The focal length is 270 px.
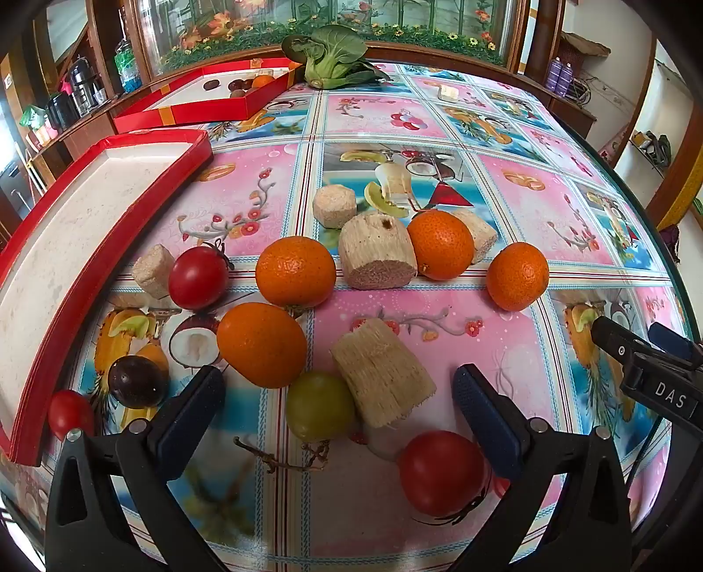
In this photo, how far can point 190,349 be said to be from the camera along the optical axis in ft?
0.39

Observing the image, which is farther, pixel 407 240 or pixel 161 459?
pixel 407 240

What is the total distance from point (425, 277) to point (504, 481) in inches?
4.47

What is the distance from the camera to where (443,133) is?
236 millimetres

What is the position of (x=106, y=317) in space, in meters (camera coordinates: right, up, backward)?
(-0.149, -0.019, -0.126)

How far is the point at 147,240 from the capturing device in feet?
0.53

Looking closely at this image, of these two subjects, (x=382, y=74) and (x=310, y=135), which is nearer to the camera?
(x=310, y=135)

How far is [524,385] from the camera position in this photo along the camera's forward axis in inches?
4.16

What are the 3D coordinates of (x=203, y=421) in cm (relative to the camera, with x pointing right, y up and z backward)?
(-5.1, -5.0, -8.4)

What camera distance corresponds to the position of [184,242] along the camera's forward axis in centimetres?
15.7

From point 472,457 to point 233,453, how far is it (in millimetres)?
95

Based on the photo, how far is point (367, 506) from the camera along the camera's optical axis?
82 mm

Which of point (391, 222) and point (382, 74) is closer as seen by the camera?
point (391, 222)

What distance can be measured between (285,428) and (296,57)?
1.508ft

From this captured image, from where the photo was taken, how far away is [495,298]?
12.2cm

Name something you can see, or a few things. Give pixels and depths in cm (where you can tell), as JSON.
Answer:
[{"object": "red tomato", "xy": [442, 472], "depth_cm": 7.0}, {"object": "bok choy", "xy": [330, 55], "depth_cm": 26.8}, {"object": "green grape", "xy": [320, 406], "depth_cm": 8.6}, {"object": "empty red-rimmed tray", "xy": [65, 229]}, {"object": "pale sugarcane chunk", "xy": [382, 371], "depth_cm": 8.9}, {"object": "dark plum", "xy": [137, 381], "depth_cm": 8.9}]

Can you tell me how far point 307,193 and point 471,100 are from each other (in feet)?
1.22

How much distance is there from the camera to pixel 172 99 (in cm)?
33.4
